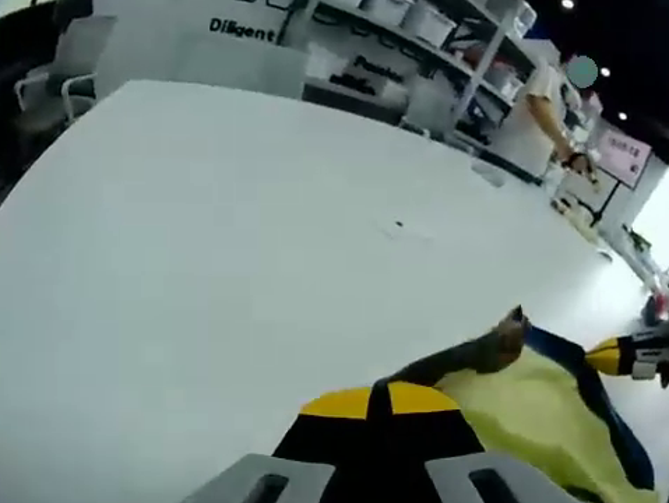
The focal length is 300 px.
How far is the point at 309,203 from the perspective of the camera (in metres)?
0.33

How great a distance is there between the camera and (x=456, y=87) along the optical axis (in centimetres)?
260.6

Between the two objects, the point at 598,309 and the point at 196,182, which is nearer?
the point at 196,182

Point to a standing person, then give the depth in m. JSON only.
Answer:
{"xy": [546, 113], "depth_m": 1.032}

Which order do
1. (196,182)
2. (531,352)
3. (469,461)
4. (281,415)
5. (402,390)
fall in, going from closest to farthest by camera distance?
(469,461), (402,390), (281,415), (531,352), (196,182)

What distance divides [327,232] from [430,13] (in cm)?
204.2

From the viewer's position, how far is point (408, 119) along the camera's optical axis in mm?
1922

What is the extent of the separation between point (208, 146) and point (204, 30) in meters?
2.06

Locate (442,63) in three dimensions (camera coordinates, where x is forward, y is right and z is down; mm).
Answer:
(2350, 998, -1862)

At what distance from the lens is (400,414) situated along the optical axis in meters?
0.08

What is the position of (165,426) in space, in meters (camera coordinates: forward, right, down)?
(0.113, -0.089, 0.087)

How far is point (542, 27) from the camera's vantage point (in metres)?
2.10

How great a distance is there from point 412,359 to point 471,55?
274.7 centimetres

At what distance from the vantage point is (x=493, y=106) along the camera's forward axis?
9.295 ft

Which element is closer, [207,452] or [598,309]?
[207,452]

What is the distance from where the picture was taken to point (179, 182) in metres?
0.28

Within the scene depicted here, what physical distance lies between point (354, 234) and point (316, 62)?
1767 mm

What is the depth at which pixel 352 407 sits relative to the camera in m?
0.09

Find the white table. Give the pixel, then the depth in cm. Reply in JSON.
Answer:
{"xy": [197, 239], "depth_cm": 22.4}

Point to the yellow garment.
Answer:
(546, 424)
